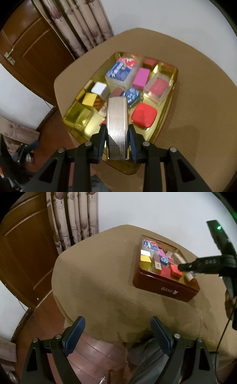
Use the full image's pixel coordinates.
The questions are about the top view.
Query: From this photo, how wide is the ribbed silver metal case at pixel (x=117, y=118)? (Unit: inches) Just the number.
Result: 1.0
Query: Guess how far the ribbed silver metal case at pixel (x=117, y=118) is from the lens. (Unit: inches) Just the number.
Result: 4.3
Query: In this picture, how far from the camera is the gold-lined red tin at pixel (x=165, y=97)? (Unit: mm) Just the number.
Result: 173
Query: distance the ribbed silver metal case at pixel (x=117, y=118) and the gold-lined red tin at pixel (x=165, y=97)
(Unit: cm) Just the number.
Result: 12.4
